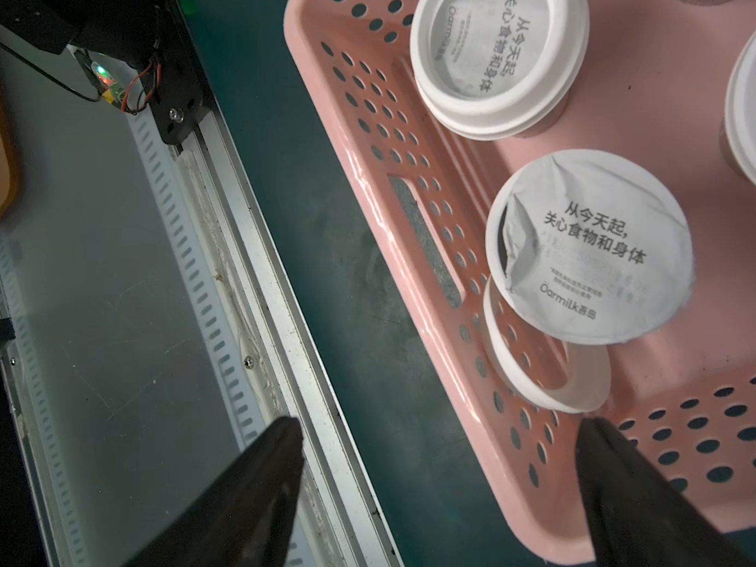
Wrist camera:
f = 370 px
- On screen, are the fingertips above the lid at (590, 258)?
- no
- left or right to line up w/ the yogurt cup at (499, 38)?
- right
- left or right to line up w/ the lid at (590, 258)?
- right
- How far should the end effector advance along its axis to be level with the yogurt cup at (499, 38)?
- around 10.7 cm
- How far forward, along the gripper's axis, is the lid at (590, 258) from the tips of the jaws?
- around 5.4 cm
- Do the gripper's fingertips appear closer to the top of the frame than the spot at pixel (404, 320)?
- no
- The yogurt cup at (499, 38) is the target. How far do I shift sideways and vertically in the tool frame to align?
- right 2.6 cm, then up 8.6 cm
